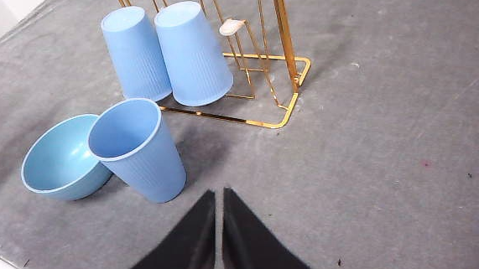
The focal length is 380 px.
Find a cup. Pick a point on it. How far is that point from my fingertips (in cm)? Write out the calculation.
Where the fingertips would meet: pixel (220, 202), depth ≈ 12.3 cm
Cup: pixel (129, 138), depth ≈ 42.7 cm
Ahead = object depth - fingertip depth = 42.7 - 12.3 = 30.4 cm
Right of the fingertips ≈ -10.0 cm
Down from the fingertips ≈ 0.1 cm
Straight-line distance = sqrt(ahead^2 + right^2 + down^2) = sqrt(30.4^2 + (-10.0)^2 + 0.1^2) = 32.0 cm
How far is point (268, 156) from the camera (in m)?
0.440
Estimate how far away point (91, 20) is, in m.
0.837
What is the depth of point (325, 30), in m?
0.559
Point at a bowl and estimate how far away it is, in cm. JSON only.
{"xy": [62, 169], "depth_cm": 50.7}
